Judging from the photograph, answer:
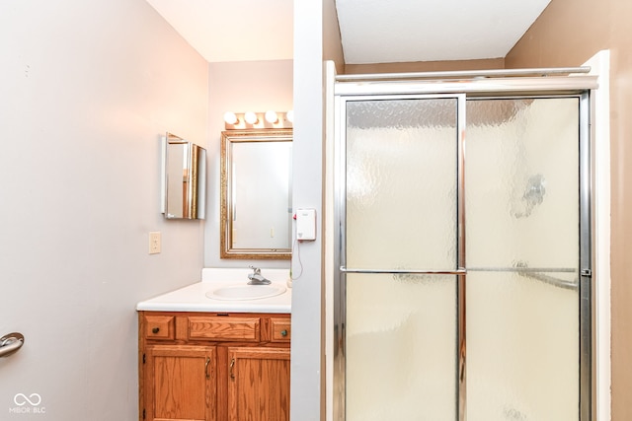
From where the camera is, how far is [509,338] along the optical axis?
4.94 ft

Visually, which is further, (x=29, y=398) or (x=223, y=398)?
(x=223, y=398)

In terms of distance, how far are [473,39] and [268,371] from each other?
2455 mm

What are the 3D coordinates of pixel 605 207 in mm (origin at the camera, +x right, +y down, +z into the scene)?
(1275, -13, 1418)

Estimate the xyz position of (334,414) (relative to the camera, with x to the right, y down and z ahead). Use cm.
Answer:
(8, 94, 148)

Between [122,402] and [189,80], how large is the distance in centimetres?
204

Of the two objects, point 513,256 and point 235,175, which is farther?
point 235,175

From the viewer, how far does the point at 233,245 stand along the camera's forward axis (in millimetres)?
2502

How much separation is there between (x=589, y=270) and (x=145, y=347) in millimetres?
2282

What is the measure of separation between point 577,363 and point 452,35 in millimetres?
1975

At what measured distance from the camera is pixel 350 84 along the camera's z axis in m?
1.51

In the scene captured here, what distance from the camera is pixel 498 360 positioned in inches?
59.3

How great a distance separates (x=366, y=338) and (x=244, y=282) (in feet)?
4.00

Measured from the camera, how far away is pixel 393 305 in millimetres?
1526

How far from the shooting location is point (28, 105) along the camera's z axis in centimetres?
119

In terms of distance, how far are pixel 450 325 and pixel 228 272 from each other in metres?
1.63

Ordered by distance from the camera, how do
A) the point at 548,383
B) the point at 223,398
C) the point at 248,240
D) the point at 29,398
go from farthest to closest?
the point at 248,240 → the point at 223,398 → the point at 548,383 → the point at 29,398

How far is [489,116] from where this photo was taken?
1518 mm

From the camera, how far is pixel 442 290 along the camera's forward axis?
1.51 meters

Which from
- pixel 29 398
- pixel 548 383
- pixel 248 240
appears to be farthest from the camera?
pixel 248 240

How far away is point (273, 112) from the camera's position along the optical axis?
243 cm

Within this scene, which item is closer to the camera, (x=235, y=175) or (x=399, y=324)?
(x=399, y=324)

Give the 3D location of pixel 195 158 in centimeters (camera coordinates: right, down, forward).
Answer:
(-87, -38, 232)
